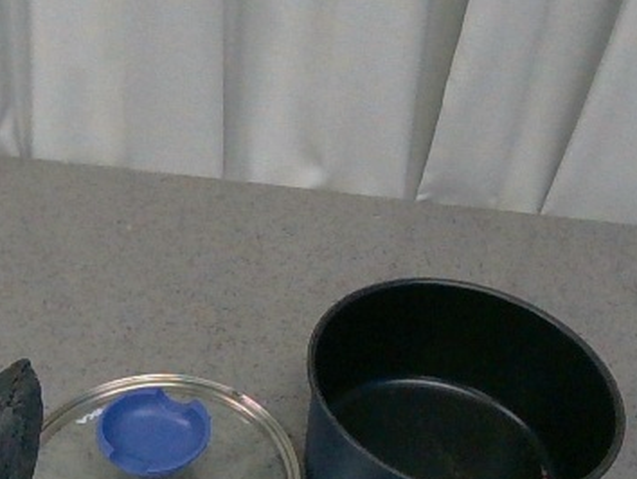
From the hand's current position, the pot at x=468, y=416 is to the right.
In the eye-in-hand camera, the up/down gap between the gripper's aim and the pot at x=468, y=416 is twenty-six centimetres down.
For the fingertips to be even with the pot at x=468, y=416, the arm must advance twenty-seven centimetres.
